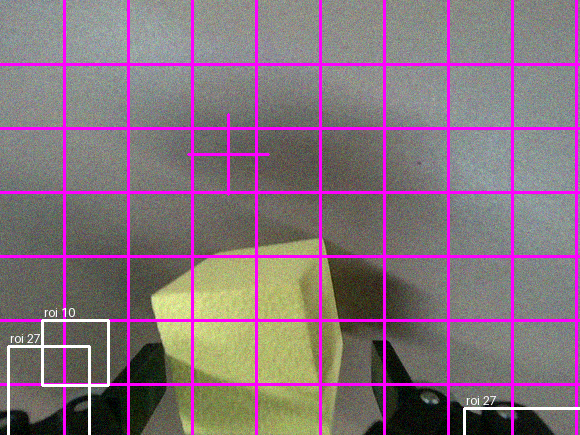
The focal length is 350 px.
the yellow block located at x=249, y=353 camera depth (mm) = 123
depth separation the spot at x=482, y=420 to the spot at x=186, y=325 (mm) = 30
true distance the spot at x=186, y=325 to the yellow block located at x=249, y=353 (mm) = 26
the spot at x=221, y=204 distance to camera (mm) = 184
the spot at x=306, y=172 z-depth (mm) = 171
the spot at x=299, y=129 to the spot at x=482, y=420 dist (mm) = 132
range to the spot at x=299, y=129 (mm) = 168
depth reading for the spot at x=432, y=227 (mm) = 162
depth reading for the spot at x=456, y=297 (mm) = 166
